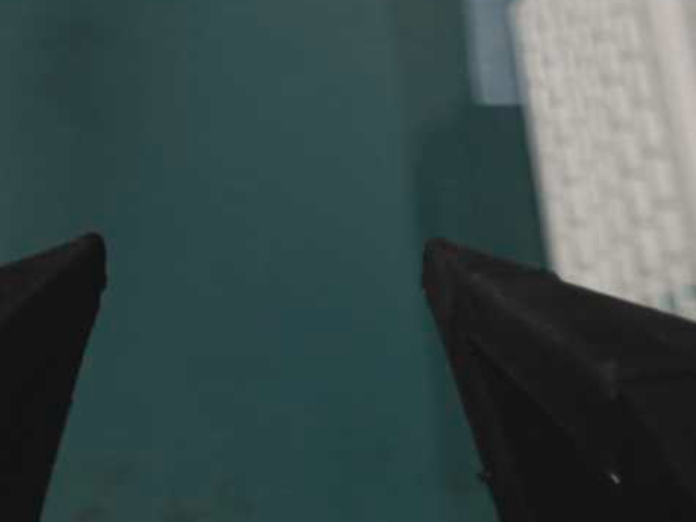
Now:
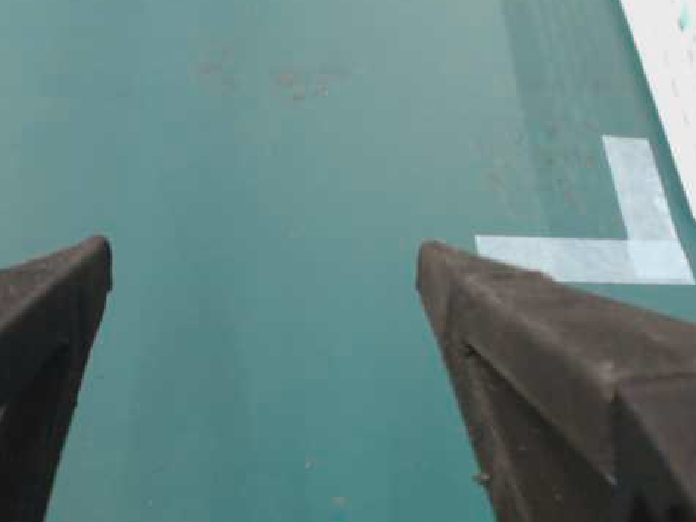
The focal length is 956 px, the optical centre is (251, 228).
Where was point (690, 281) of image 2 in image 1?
out of view
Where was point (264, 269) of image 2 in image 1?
out of view
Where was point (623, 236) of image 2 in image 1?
out of view
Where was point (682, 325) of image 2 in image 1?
on the gripper
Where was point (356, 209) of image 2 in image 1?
out of view
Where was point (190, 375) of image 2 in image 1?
out of view
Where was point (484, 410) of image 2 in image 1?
on the gripper
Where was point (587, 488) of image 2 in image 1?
on the gripper
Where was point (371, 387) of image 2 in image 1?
out of view
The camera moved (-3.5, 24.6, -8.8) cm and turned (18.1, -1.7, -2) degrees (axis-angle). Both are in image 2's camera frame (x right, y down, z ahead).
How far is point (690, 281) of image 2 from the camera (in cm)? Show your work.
Match in image 1: out of view, so can't triangulate
Depth by eye ≈ 32.2 cm
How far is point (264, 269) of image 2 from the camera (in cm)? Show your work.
Match in image 1: out of view, so can't triangulate
Depth by eye ≈ 30.8 cm
